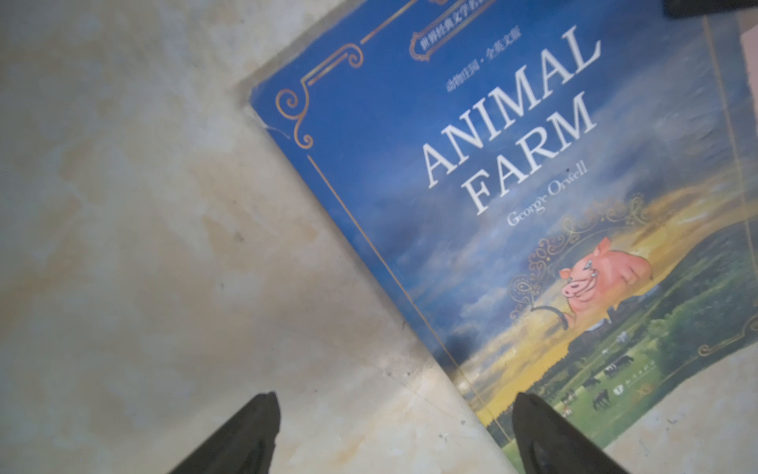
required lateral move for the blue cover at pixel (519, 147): right
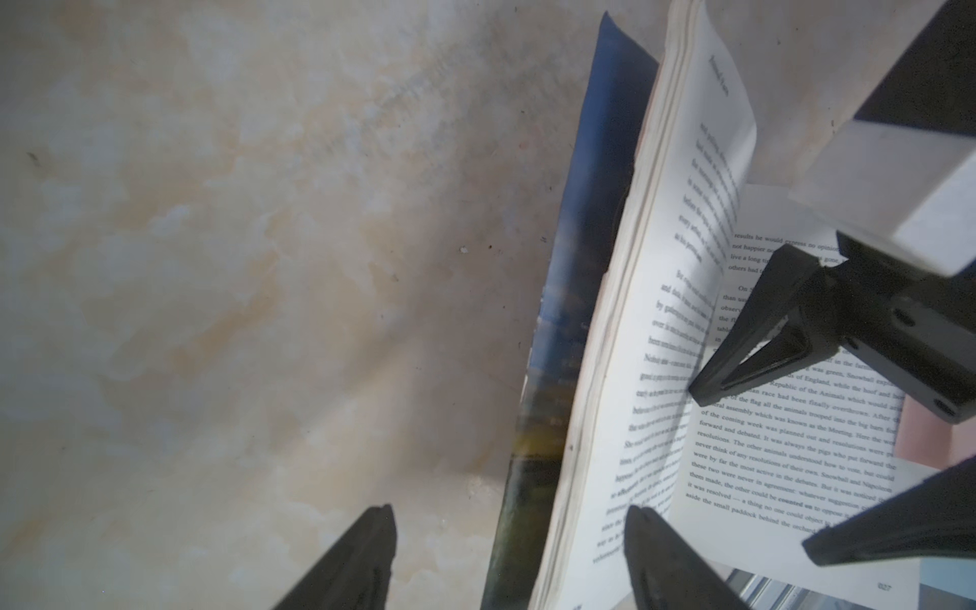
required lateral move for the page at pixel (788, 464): right
